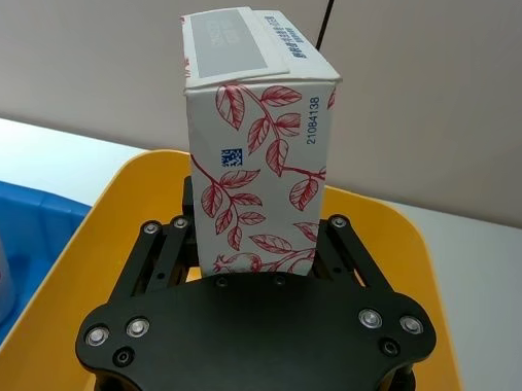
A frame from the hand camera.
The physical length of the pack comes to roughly 8.6 cm.
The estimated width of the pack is 3.5 cm.
